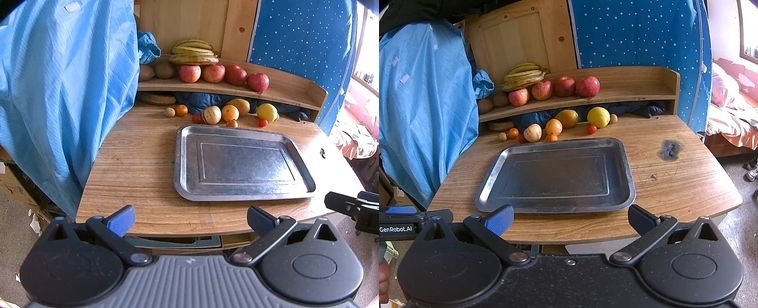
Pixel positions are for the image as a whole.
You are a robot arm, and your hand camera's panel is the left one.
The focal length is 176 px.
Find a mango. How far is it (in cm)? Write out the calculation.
Location: (240, 105)
Opposite edges: (231, 100), (249, 112)
Apparent size = sqrt((249 - 231)^2 + (112 - 100)^2) = 22 px
Real size ≈ 5.8 cm
Depth = focal length * real size / apparent size = 176 * 5.8 / 22 = 46.4 cm
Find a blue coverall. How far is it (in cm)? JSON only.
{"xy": [64, 94], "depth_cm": 24.0}
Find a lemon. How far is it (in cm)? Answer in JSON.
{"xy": [267, 112], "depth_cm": 45.4}
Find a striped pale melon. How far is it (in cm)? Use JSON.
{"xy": [211, 115], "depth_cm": 41.3}
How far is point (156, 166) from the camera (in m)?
0.343
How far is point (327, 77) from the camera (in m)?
0.463
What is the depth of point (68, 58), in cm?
21.0
